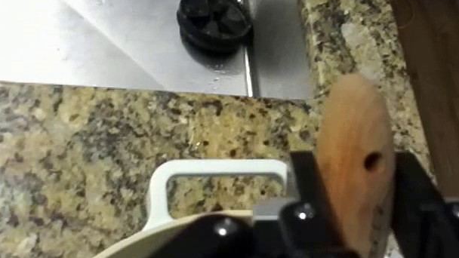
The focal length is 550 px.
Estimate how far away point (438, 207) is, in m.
0.136
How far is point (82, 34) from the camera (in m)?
0.601
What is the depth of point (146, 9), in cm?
63.8
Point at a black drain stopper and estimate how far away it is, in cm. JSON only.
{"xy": [214, 19], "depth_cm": 62.5}
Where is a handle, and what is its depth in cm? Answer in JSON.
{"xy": [180, 167], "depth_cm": 28.8}
